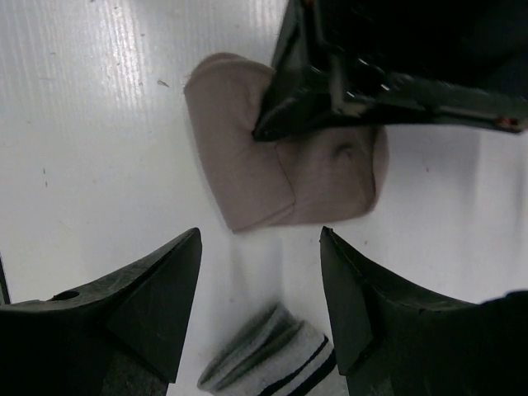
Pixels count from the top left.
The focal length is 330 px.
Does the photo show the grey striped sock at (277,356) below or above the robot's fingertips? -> below
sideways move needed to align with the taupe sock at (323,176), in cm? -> right 3.8
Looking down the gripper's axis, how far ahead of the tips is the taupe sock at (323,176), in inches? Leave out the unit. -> 2.3
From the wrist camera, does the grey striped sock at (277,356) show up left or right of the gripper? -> right
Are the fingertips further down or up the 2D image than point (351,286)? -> up
